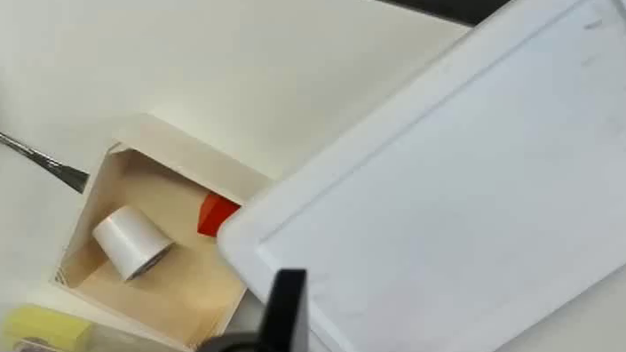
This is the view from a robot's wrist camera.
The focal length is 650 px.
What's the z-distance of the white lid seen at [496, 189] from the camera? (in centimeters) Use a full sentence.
The estimated depth of the white lid seen at [496, 189] from the camera is 44.8 centimeters.
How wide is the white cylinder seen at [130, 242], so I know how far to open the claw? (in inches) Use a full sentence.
The white cylinder seen at [130, 242] has a width of 1.6 inches.
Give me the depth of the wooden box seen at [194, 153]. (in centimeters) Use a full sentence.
The distance from the camera to the wooden box seen at [194, 153] is 47.9 centimeters.
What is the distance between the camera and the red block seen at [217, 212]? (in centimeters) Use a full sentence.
The distance from the camera to the red block seen at [217, 212] is 48.0 centimeters.
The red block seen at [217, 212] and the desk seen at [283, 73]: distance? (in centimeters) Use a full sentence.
The red block seen at [217, 212] and the desk seen at [283, 73] are 11.3 centimeters apart.
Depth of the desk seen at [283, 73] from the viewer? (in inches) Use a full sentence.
The range from the camera to the desk seen at [283, 73] is 18.8 inches.
